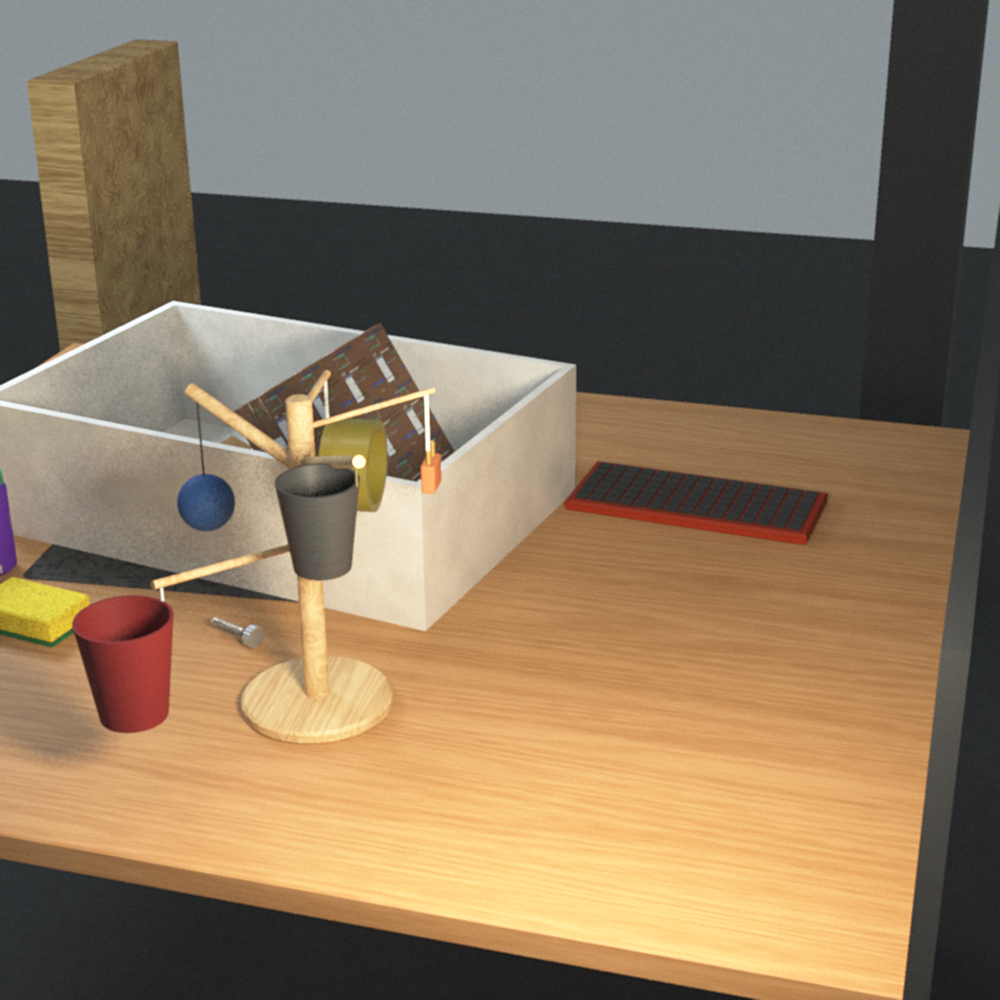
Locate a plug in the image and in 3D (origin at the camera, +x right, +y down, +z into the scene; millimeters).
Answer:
(431,471), at (-65, -27, 1645)

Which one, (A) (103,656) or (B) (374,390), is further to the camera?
(B) (374,390)

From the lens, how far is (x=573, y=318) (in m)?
5.495

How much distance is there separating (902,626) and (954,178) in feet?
5.335

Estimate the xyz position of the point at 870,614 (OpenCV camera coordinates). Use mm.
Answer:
(405, 125, 1901)

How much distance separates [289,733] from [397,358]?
66.3cm

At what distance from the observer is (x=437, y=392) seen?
7.298ft

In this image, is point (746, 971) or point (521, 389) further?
point (521, 389)

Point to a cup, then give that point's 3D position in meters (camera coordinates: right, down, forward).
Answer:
(129, 665), at (-0.322, 0.144, 1.510)

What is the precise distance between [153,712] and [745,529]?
813 mm

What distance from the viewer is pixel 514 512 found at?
2.040 m

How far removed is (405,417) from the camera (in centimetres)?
216.4

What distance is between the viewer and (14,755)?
166.5 centimetres

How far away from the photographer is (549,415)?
6.836 feet

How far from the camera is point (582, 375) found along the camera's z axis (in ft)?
16.522

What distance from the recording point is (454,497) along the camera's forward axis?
1884 millimetres

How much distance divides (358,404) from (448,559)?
0.295 m

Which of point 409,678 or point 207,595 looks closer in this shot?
point 409,678

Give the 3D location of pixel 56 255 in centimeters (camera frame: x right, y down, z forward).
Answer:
(-92.4, -50.9, 362.3)
